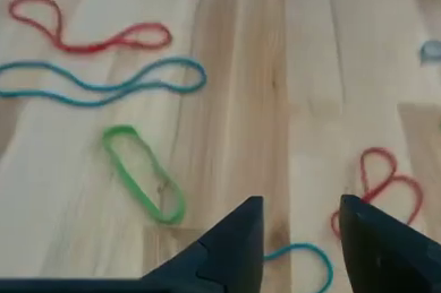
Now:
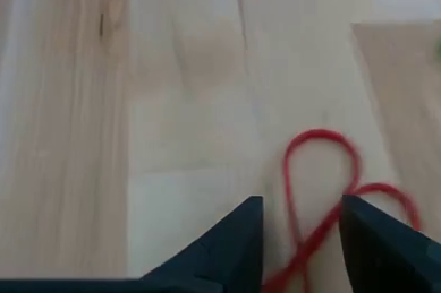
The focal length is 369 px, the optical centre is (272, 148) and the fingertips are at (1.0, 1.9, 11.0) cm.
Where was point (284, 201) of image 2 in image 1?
[360, 178]
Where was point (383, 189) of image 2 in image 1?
[405, 179]
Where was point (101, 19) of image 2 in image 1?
[273, 81]
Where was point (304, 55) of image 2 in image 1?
[372, 113]
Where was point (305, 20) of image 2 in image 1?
[374, 96]
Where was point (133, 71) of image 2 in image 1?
[289, 109]
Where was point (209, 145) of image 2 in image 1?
[326, 147]
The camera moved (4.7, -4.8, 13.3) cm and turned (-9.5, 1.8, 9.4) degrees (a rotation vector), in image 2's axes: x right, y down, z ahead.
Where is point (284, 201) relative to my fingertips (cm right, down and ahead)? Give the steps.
Match in image 1: (360, 178)
Lens distortion: small
With the camera's turn undone = (360, 178) rotated by (9.5, -1.8, -9.4) degrees = (347, 103)
Disparity in y = 103 - 201 = -98 px
Pixels from centre = 103 - 148 = -45 px
Depth = (focal length · move down - pixels from centre · move ahead) / disparity = (369 · (-4.8) - (-45) · 13.3) / (-98) = (-1771.2 - (-598.5)) / (-98) = -1172.7 / (-98) = 12.0 cm
Right of the camera = (x - centre x) · depth / focal length = (284 - 272) · 12.0 / 369 = 0.4 cm
Down from the camera = (y - centre y) · depth / focal length = (201 - 148) · 12.0 / 369 = 1.7 cm
Offset = (right, down, depth) - fingertips = (0.4, 1.7, 12.0) - (1.0, 1.9, 11.0) = (-0.6, -0.2, 1.0) cm
Between the fingers? maybe
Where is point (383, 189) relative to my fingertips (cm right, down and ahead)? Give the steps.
Match in image 1: (405, 179)
Lens distortion: small
With the camera's turn undone = (405, 179) rotated by (9.5, -1.8, -9.4) degrees = (391, 97)
Disparity in y = 97 - 189 = -92 px
Pixels from centre = 97 - 148 = -51 px
Depth = (focal length · move down - pixels from centre · move ahead) / disparity = (369 · (-4.8) - (-51) · 13.3) / (-92) = (-1771.2 - (-678.3)) / (-92) = -1092.9 / (-92) = 11.9 cm
Right of the camera = (x - centre x) · depth / focal length = (383 - 272) · 11.9 / 369 = 3.6 cm
Down from the camera = (y - centre y) · depth / focal length = (189 - 148) · 11.9 / 369 = 1.3 cm
Offset = (right, down, depth) - fingertips = (3.6, 1.3, 11.9) - (1.0, 1.9, 11.0) = (2.6, -0.6, 0.9) cm
Between the fingers? maybe
